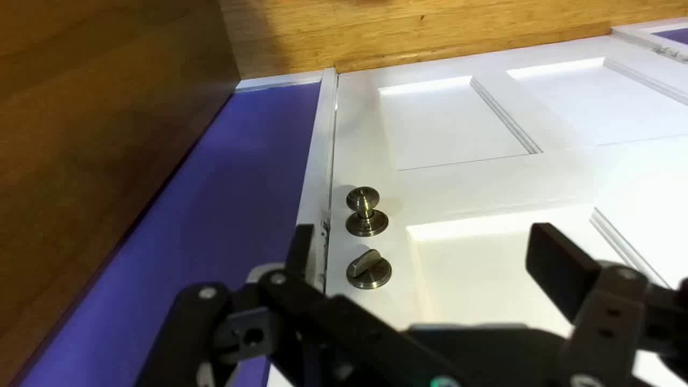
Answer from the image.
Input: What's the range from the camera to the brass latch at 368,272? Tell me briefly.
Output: Estimated at 54.5 centimeters.
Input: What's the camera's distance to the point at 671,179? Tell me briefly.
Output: The point at 671,179 sits about 63.8 centimeters away.
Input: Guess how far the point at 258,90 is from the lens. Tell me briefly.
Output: It's about 143.1 centimeters away.
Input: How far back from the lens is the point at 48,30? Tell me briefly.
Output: Around 55.0 centimeters.
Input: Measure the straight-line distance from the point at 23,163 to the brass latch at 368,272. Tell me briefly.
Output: Estimated: 45.8 centimeters.
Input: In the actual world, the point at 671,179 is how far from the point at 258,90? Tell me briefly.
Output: Somewhere around 121.1 centimeters.
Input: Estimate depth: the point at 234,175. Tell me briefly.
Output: I'd say 86.5 centimeters.
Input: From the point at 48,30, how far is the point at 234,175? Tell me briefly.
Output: It's about 40.3 centimeters.
